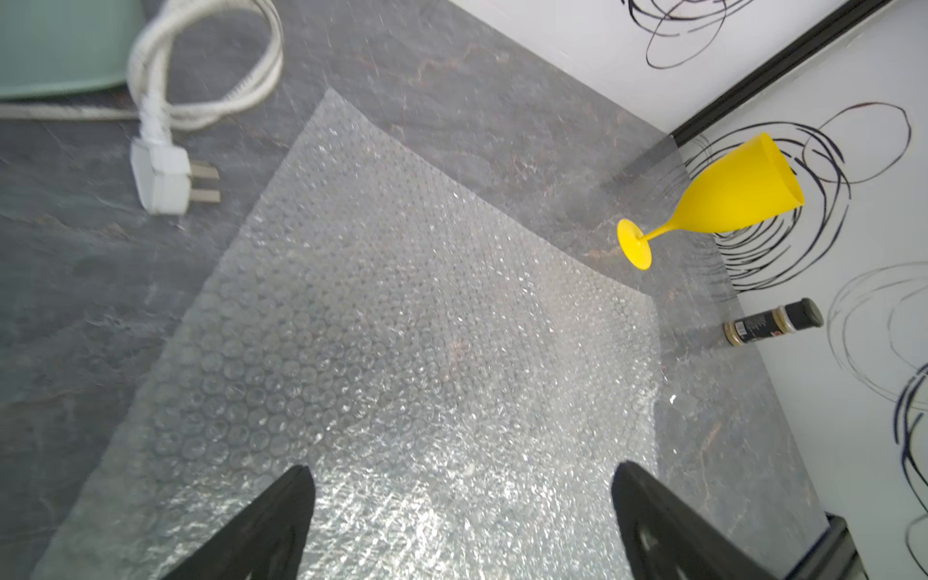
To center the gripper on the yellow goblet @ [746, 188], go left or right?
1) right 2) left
1) right
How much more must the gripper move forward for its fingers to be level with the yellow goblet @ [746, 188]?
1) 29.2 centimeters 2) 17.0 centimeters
1) 29.2 centimeters
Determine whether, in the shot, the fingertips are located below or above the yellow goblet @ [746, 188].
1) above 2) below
2) below
